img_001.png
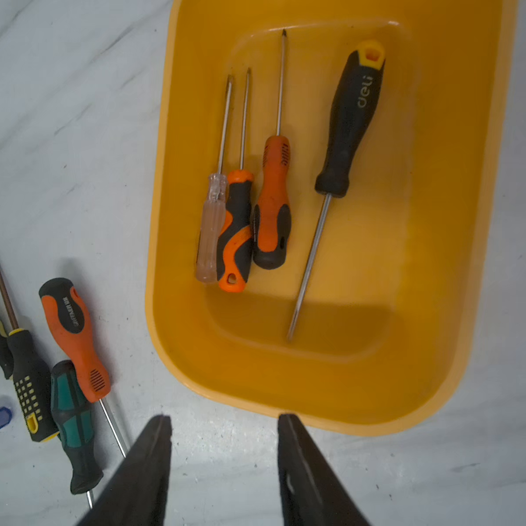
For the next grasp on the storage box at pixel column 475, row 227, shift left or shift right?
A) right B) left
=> A
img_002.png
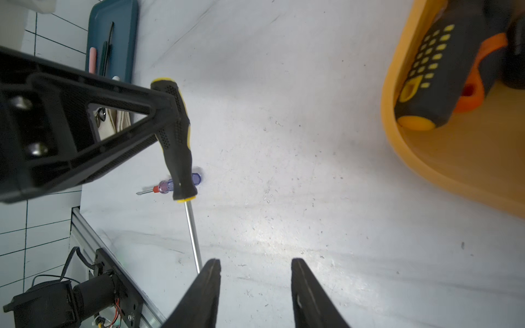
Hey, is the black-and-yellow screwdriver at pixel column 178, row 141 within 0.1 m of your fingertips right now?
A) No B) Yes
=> B
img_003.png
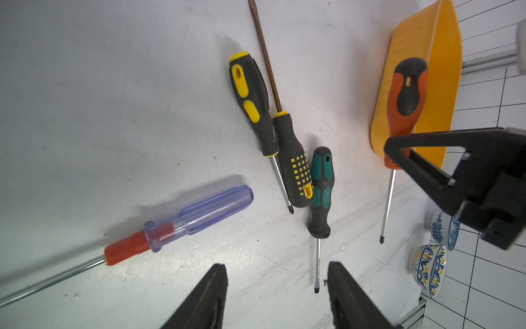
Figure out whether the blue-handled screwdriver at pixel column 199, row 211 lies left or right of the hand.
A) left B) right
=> A
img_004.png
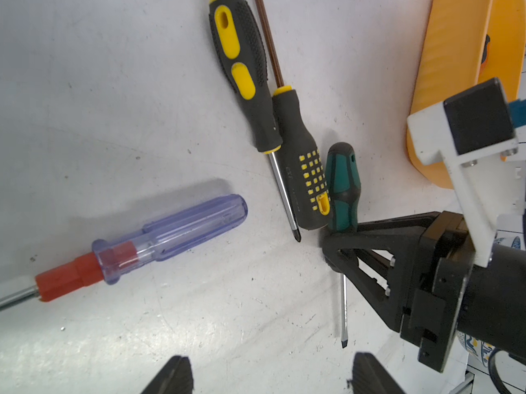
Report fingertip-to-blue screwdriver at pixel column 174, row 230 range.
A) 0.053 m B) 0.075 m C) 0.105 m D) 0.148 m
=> B
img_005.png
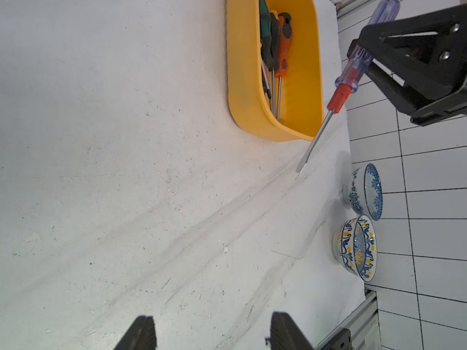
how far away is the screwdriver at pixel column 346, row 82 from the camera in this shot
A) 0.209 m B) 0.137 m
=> A
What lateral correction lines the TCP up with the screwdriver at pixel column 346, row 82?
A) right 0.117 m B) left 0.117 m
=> A
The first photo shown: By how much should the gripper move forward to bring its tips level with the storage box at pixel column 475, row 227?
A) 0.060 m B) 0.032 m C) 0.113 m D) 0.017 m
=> A
